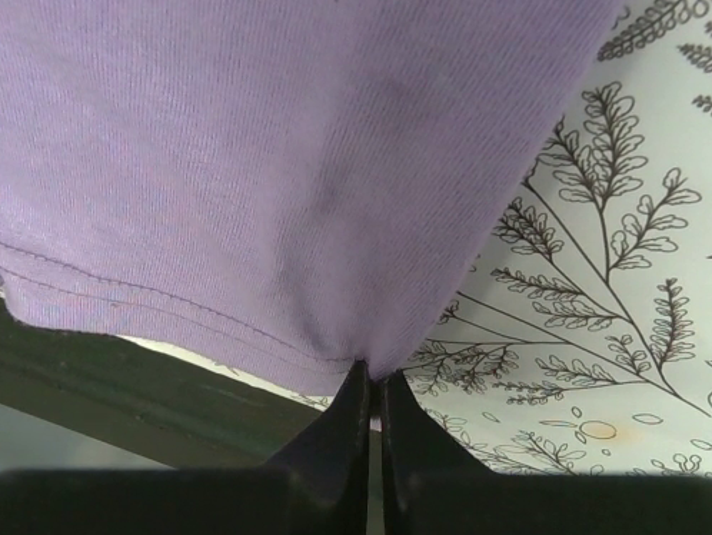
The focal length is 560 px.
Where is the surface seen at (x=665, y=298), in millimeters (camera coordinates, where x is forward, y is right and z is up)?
(101, 58, -6)

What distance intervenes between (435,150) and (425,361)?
6.7 cm

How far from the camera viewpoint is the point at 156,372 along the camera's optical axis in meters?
0.200

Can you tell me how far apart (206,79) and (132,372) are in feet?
0.471

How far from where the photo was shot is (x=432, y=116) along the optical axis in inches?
3.40

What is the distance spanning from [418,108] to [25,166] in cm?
8.8

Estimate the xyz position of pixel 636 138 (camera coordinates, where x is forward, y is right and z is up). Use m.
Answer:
(0.081, 0.041, 0.019)

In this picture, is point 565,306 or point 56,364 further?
point 56,364

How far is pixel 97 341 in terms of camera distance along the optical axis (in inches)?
7.69

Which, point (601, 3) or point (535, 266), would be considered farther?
point (535, 266)

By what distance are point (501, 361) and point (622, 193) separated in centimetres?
5.6

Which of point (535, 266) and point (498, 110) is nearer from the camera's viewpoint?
point (498, 110)

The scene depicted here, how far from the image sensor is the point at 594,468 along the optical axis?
155 mm

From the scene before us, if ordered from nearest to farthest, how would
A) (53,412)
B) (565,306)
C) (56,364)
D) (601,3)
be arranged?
(601,3)
(565,306)
(56,364)
(53,412)

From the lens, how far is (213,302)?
0.465 feet

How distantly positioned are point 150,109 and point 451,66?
0.055 meters

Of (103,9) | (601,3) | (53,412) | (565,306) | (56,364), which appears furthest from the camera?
(53,412)

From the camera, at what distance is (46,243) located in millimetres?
139

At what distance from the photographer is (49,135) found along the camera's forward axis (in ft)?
0.378

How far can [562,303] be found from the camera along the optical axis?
0.111m

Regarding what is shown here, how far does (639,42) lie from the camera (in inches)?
2.83

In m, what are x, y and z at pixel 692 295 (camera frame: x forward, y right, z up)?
(0.099, 0.061, -0.005)

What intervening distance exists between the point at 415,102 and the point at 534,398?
0.282ft
